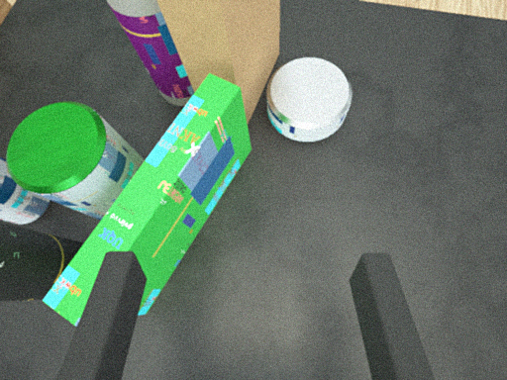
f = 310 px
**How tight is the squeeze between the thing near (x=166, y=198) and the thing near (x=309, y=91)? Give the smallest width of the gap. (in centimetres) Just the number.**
3.4

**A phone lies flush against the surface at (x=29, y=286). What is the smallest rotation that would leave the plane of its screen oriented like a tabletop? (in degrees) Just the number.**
90

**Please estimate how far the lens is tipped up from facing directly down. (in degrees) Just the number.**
19

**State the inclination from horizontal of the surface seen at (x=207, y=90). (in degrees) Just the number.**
0

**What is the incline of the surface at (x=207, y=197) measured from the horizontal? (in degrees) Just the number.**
90

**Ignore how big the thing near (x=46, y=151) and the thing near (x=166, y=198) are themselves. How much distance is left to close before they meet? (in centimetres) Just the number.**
2.9

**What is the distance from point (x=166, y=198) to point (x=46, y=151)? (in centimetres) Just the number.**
9.4

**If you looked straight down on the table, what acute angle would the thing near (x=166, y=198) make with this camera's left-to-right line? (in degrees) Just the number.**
59

